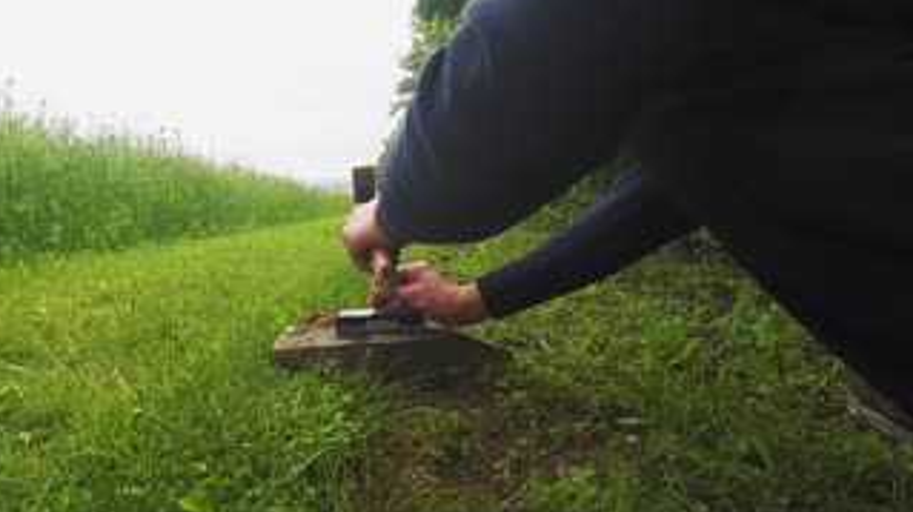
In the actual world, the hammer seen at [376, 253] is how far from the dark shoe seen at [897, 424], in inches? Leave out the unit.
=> 21.6
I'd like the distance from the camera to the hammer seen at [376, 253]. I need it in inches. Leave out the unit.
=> 32.1
